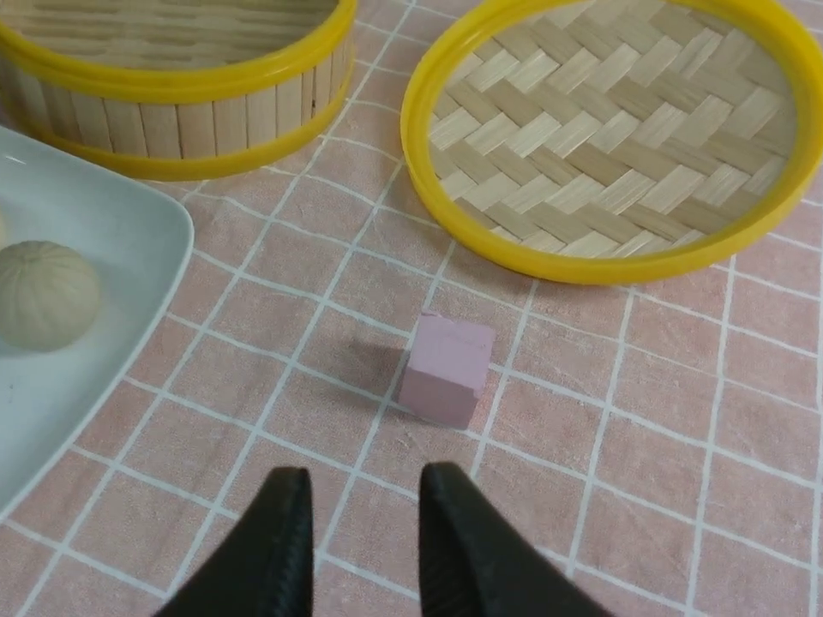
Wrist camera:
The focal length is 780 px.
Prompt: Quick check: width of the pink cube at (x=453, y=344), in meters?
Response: 0.034 metres

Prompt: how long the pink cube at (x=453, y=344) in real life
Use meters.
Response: 0.048 metres

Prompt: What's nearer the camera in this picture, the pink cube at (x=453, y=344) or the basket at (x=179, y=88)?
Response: the pink cube

